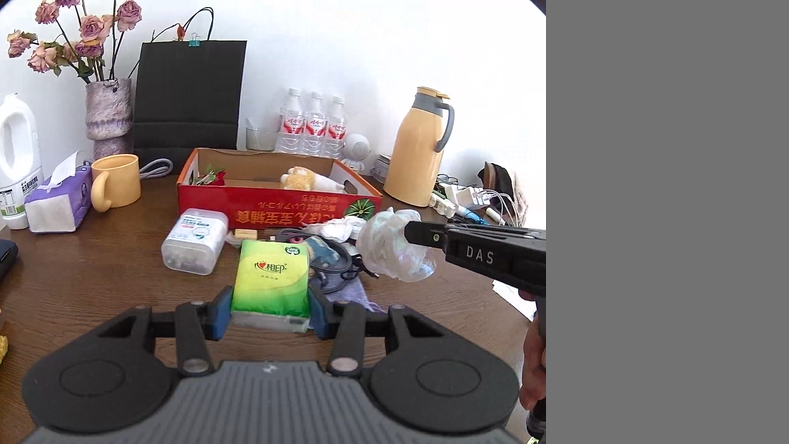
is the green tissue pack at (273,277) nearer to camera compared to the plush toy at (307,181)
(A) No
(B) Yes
(B) Yes
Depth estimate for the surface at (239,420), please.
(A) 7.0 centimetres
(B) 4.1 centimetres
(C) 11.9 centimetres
(B) 4.1 centimetres
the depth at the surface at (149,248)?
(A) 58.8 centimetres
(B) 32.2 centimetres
(B) 32.2 centimetres
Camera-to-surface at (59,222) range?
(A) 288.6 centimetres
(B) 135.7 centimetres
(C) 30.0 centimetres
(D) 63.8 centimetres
(C) 30.0 centimetres
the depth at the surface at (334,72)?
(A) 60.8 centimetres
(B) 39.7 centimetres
(A) 60.8 centimetres
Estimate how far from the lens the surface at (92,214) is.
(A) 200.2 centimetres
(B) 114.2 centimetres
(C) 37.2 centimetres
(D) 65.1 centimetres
(C) 37.2 centimetres
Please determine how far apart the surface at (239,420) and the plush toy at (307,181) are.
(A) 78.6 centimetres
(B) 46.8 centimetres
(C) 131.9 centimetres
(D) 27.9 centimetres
(B) 46.8 centimetres
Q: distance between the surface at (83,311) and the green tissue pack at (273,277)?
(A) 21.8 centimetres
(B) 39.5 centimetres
(A) 21.8 centimetres
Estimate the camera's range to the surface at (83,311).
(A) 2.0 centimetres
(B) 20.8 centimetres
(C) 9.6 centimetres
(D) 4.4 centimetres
(B) 20.8 centimetres
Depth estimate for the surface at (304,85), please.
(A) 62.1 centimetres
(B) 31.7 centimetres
(A) 62.1 centimetres
